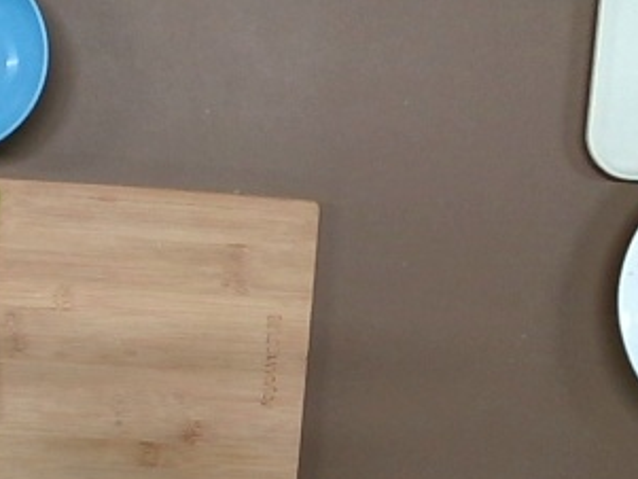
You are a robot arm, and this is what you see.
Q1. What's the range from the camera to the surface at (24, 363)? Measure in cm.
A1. It's about 56.8 centimetres away.

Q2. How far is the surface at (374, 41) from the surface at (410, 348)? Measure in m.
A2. Around 0.226 metres, point to point.

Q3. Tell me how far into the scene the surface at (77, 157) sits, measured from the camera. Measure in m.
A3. Close to 0.573 metres.

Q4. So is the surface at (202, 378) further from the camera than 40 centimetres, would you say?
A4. Yes.

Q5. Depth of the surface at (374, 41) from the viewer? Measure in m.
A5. Around 0.599 metres.

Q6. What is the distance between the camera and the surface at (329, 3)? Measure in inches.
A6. About 23.3 inches from the camera.

